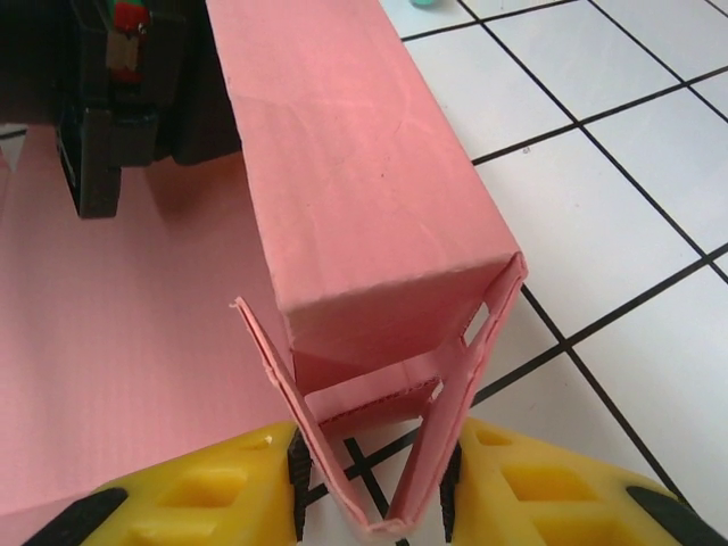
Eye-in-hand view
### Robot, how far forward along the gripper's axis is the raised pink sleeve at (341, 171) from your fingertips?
0.008 meters

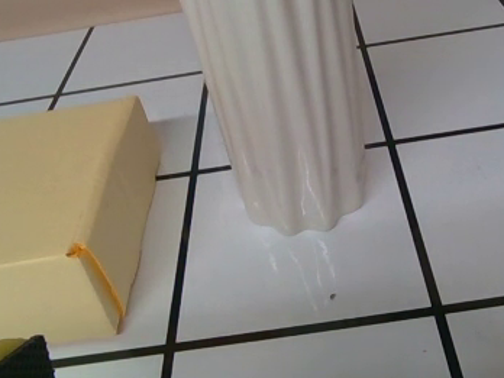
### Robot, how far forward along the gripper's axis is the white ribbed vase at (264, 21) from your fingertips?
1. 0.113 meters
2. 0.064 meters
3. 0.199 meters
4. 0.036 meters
1

